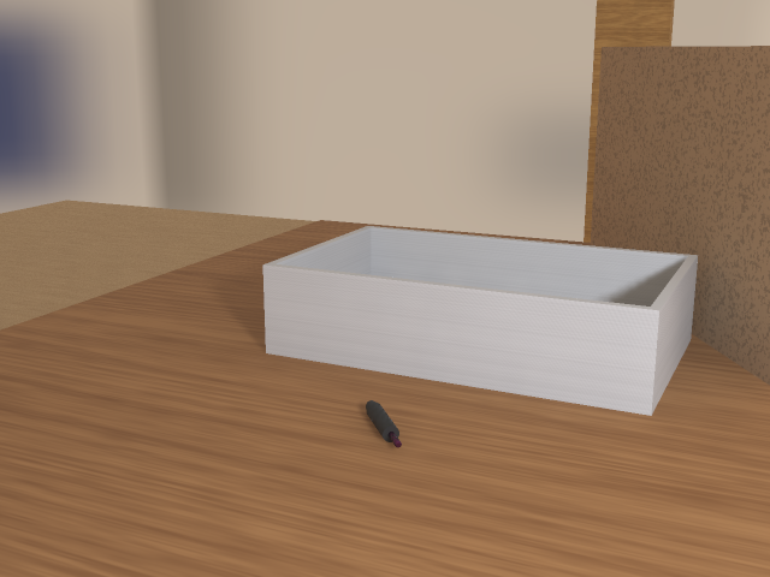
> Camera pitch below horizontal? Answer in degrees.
about 15°
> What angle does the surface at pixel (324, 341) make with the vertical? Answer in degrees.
about 0°
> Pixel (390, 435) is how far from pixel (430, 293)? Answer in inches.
about 4 inches
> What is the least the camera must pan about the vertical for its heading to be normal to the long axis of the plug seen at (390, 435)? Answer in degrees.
about 75°
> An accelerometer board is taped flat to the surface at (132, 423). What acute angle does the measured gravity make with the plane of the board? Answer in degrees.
about 90°
